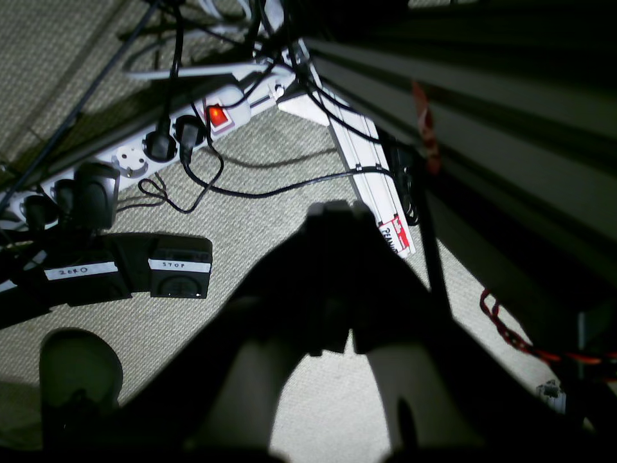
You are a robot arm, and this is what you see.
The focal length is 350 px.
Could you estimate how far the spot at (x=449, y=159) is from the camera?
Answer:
Approx. 14.8 cm
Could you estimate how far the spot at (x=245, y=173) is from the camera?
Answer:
Approx. 57.9 cm
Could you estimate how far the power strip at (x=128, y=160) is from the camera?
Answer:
Approx. 50.2 cm
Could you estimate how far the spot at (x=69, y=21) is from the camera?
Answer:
Approx. 44.9 cm
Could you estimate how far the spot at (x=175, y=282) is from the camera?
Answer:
Approx. 61.1 cm
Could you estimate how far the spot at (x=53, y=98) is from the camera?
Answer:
Approx. 48.5 cm
